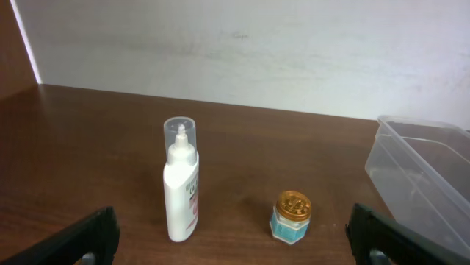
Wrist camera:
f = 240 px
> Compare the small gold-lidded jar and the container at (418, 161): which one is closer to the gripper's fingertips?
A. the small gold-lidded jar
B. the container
A
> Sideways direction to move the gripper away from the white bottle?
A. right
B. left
A
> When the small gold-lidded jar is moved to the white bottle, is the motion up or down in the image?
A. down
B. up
B
